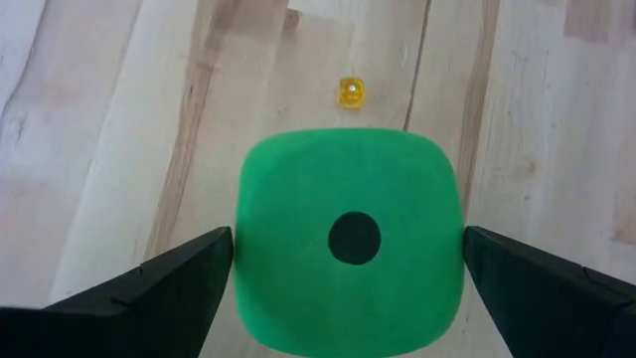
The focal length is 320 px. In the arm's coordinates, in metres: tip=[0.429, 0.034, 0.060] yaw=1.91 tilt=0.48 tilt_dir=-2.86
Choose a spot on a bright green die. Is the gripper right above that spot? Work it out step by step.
Bright green die: pixel (348, 239)
Spot straight below the gripper: (350, 237)
Error right in the picture ~ -0.002 m
Error up in the picture ~ 0.000 m
Picture right, in the arm's axes = (cos(yaw), sin(yaw)) = (cos(1.91), sin(1.91)) = (-0.333, 0.943)
Picture up, in the arm's axes = (-sin(yaw), cos(yaw)) = (-0.943, -0.333)
Move = error right * picture right + error up * picture up = -0.002 * (-0.333, 0.943) + 0.000 * (-0.943, -0.333) = (0.001, -0.002) m
New position = tip + move = (0.429, 0.034) + (0.001, -0.002) = (0.430, 0.032) m
Distance to move = sqrt(0.001**2 + (-0.002)**2) = 0.002 m
Lined up (within 0.02 m)? 0.002 < 0.02, so yes
